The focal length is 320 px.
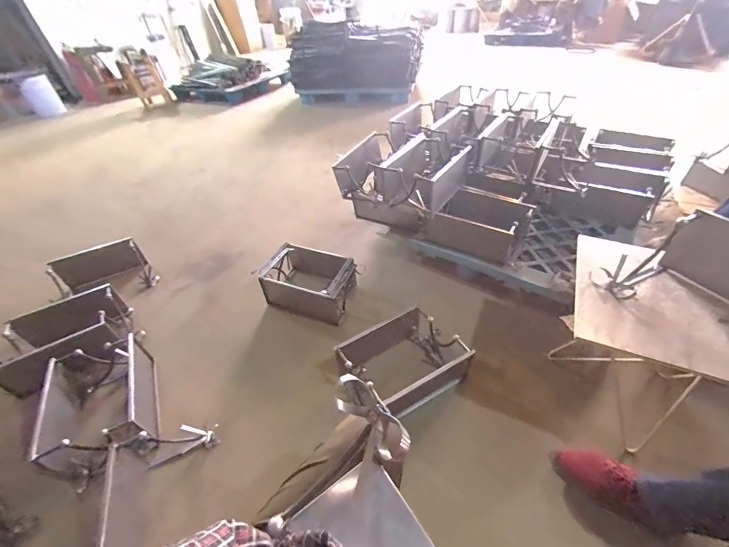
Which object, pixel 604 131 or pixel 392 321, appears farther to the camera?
pixel 604 131

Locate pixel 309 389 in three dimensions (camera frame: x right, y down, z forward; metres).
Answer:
(-0.172, 0.362, 0.987)

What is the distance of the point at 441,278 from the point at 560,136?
928mm

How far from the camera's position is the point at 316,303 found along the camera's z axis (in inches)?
48.30

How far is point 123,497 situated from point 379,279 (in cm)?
113.2

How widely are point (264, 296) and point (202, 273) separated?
41.1 cm

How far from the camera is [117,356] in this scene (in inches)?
43.21

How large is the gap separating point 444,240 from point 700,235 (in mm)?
786

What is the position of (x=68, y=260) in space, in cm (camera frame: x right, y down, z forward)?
(-134.4, -5.9, 143.5)

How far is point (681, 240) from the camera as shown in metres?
0.75

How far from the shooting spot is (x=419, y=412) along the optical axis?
903 millimetres

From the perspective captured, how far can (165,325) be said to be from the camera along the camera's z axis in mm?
1331

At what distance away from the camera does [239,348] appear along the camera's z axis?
46.88 inches

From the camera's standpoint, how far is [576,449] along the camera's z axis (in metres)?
0.82

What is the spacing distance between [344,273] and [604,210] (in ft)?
3.69

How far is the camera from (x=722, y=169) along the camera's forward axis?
1586 mm

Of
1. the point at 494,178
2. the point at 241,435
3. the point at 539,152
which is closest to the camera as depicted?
the point at 241,435

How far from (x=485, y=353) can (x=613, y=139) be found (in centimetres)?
142.3

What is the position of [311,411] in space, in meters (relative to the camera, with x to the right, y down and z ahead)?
(-0.162, 0.421, 0.965)

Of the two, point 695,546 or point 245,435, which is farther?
point 245,435

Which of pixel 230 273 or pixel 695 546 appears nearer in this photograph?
pixel 695 546

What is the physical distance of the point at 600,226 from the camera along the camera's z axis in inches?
52.65

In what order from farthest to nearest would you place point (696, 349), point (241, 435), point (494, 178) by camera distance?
point (494, 178) > point (241, 435) > point (696, 349)
